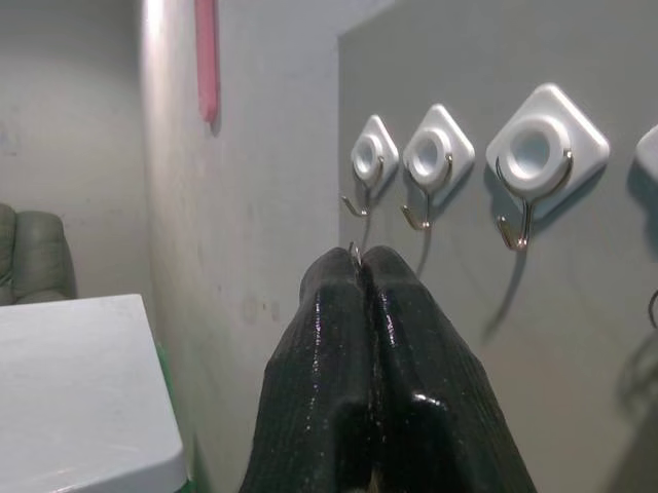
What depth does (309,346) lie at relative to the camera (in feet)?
0.21

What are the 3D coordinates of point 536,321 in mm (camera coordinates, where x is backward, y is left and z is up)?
(-169, -86, -33)

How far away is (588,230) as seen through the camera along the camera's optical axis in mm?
149

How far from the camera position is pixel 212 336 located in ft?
2.70

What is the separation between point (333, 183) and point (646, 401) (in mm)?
234

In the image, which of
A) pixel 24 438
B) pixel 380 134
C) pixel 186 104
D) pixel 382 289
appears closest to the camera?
pixel 382 289

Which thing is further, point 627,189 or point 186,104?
point 186,104

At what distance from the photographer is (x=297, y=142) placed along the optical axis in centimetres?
38.0

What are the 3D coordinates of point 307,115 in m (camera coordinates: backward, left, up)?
(-0.357, 0.016, 0.109)

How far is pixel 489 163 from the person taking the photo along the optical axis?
0.18 metres

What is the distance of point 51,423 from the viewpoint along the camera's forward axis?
49.2cm

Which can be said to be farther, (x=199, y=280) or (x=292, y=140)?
(x=199, y=280)

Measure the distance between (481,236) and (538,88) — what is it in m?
0.07

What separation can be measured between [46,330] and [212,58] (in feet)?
2.05

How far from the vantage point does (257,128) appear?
47.9cm

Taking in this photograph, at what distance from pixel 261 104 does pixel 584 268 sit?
38.3 cm

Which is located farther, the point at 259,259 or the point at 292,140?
the point at 259,259

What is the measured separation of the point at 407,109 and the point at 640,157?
0.409ft

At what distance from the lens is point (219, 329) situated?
0.76 m

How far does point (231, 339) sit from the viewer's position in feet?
2.17

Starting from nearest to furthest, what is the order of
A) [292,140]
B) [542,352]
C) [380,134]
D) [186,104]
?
[542,352] < [380,134] < [292,140] < [186,104]

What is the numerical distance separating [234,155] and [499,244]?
458 millimetres

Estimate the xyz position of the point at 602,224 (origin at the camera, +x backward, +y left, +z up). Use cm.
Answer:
(-14.4, -9.7, 0.6)
